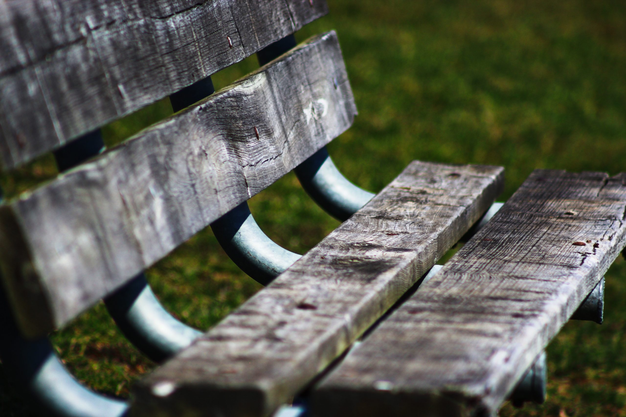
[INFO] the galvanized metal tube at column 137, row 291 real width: 0.06 m
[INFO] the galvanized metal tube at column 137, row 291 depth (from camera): 1.27 m
